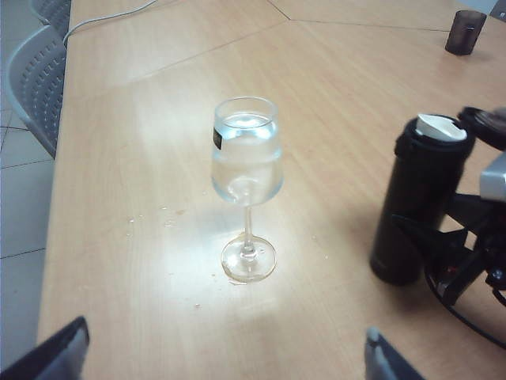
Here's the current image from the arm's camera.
> Which way is the black thermos cup @ column 432, row 146 from the gripper, left or right?
right
> Is the black thermos cup @ column 432, row 146 still farther away than 320 millimeters along the line the tool tip is pointing?
no
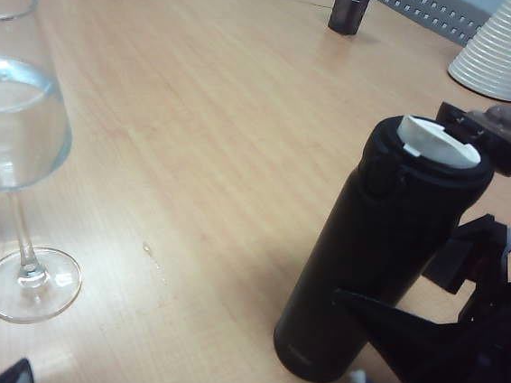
> Which way is the black thermos cup @ column 401, row 202 from the gripper, left or right?
right
> Is the black thermos cup @ column 401, row 202 still farther away than 300 millimeters along the line the tool tip is pointing?
no
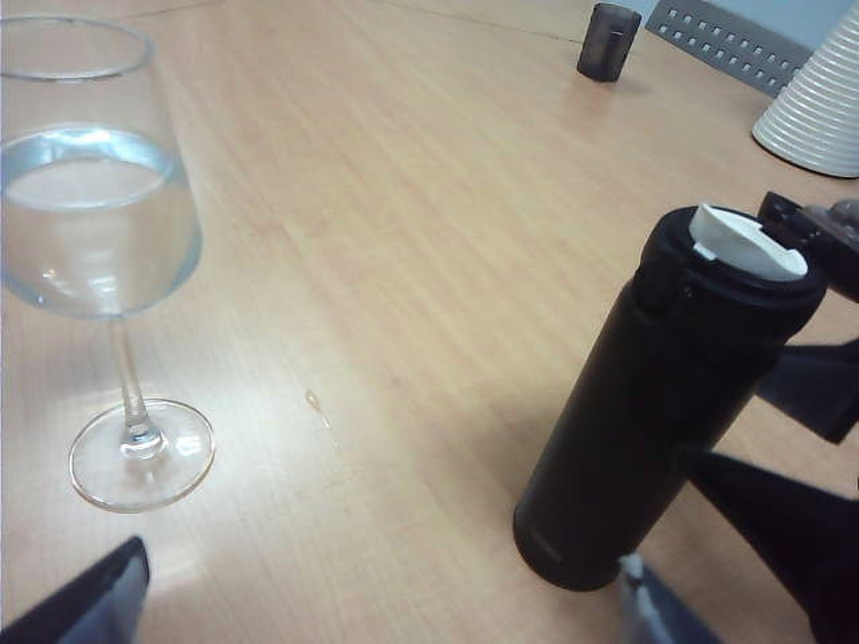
> Which way is the black thermos cup @ column 699, row 325 from the gripper, left or right?
right
> Is the black thermos cup @ column 699, row 325 still farther away than 58 millimeters along the line the tool tip is pointing?
yes
